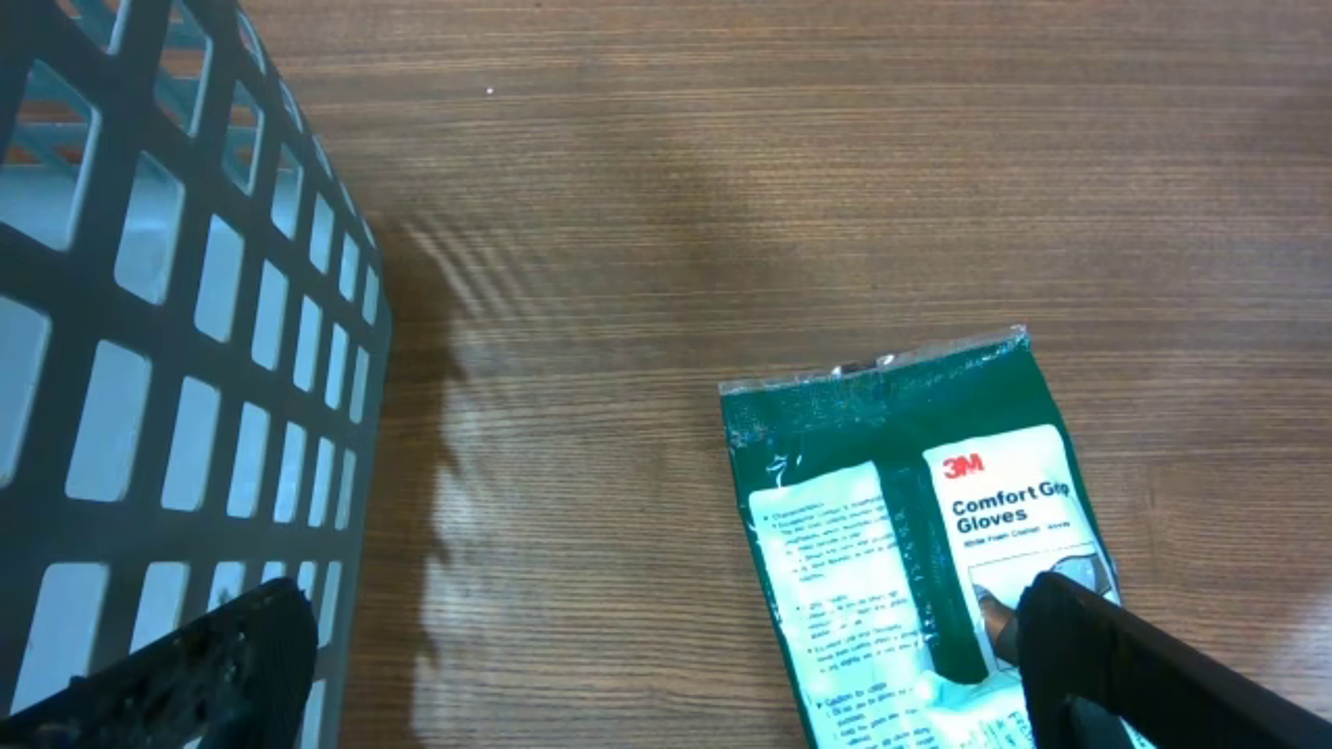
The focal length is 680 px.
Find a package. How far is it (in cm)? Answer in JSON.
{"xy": [912, 492], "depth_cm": 26.0}
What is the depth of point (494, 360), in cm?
29.1
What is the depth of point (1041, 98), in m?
0.326
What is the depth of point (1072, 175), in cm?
31.4
